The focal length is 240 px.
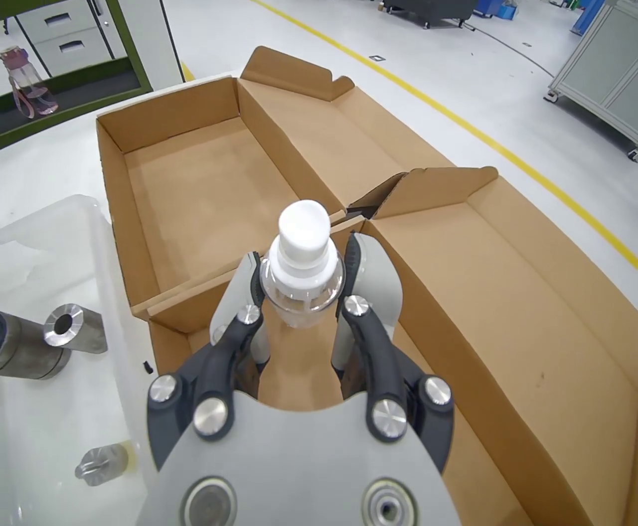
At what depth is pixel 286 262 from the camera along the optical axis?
9.0 cm

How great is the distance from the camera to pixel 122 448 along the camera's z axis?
19.0 centimetres

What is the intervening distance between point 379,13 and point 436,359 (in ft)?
13.422

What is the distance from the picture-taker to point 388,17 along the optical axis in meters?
2.709

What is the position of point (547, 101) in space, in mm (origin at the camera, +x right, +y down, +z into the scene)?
(2159, -1363, 1897)

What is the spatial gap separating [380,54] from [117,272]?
8.961ft

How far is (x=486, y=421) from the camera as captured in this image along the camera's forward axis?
0.188 metres

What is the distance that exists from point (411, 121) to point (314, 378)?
1.741 m

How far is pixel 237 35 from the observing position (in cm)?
212.7

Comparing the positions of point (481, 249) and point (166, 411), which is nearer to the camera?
point (166, 411)

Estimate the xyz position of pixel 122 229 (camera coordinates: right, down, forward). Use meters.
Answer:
(-0.193, -0.024, 0.246)

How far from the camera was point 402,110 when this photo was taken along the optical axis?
1573mm

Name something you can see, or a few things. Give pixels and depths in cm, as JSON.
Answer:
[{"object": "white cap", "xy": [302, 231], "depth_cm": 8.2}]

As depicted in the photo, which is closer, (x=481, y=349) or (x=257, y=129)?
(x=481, y=349)

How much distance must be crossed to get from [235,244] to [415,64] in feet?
8.556

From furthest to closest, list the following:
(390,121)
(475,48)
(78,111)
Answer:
(475,48), (78,111), (390,121)

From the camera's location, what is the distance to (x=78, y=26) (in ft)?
3.777

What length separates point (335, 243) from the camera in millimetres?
246
